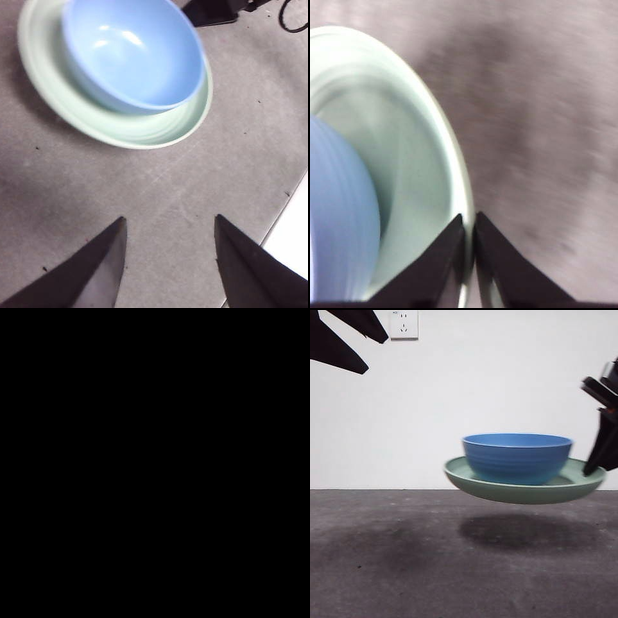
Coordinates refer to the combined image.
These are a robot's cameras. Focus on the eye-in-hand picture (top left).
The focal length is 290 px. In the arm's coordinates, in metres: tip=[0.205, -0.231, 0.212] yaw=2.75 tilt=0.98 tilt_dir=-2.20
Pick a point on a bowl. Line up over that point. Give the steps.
Bowl: at (131, 52)
Where the gripper would land: (107, 291)
Error right in the image ≈ -0.009 m (measured in the arm's xy plane; from this camera angle, the point appears right of the landing spot)
Error up in the image ≈ 0.262 m
Image right, in the arm's axes = (cos(yaw), sin(yaw)) = (cos(2.75), sin(2.75)) = (-0.924, 0.382)
Image up, in the arm's axes = (-sin(yaw), cos(yaw)) = (-0.382, -0.924)
Move = error right · image right + error up · image up = -0.009 · (-0.924, 0.382) + 0.262 · (-0.382, -0.924) = (-0.092, -0.246) m
New position = tip + move = (0.205, -0.231) + (-0.092, -0.246) = (0.113, -0.477) m
Distance to move = √((-0.092)² + (-0.246)²) = 0.263 m
Lined up before moving (within 0.02 m)? 0.263 ≥ 0.02, so no
